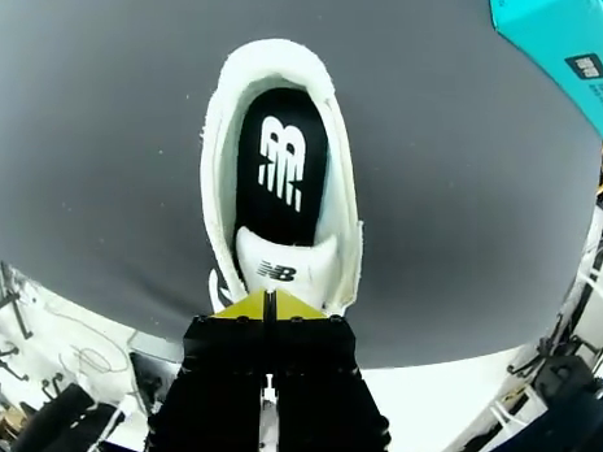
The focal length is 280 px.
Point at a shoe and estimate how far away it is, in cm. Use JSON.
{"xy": [283, 224], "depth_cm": 18.5}
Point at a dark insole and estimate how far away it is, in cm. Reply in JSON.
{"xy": [283, 144], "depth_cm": 17.4}
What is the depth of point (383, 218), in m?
0.229
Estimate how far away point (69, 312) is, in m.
1.094
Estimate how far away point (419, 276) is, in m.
0.239
